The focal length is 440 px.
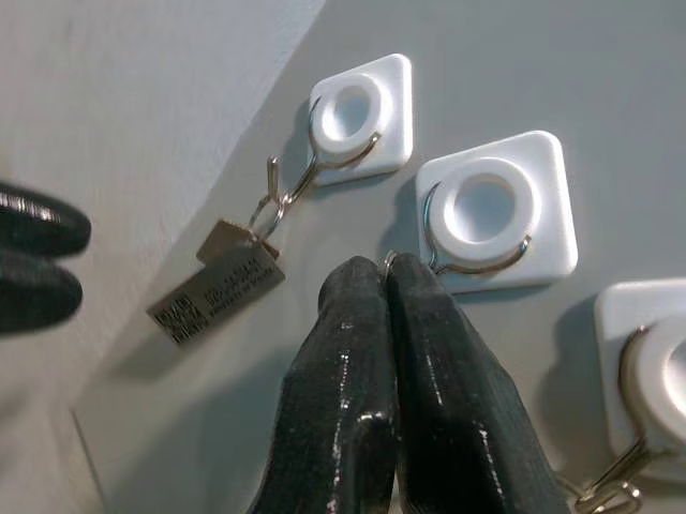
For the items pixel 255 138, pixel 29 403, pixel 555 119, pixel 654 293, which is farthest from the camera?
pixel 29 403

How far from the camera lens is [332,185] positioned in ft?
0.514

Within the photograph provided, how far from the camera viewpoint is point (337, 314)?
0.235 feet

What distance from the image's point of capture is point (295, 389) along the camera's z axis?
0.197 feet

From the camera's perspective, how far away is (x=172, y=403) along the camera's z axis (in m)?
0.186

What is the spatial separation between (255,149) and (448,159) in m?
0.091

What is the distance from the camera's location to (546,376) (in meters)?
0.108

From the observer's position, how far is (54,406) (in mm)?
243

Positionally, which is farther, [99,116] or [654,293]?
[99,116]

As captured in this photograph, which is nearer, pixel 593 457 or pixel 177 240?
pixel 593 457

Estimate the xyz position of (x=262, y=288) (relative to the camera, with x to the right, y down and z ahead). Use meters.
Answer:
(-0.030, 0.014, 0.164)

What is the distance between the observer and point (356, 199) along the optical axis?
0.151 meters

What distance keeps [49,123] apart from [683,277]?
382 millimetres

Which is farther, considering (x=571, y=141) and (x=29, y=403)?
(x=29, y=403)

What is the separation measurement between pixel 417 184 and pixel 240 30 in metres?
0.138

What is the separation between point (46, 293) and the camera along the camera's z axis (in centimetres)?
10.3

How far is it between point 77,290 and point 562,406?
4.85 inches

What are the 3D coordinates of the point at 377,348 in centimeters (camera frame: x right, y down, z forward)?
(0.5, 1.4, 6.5)

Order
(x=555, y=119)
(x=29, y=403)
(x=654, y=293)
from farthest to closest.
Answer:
1. (x=29, y=403)
2. (x=555, y=119)
3. (x=654, y=293)

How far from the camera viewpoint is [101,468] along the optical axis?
207mm

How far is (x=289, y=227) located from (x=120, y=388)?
0.408 feet

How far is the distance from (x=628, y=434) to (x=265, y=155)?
0.152m

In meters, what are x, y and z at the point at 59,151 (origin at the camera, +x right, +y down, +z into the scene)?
(-0.198, -0.070, 0.303)
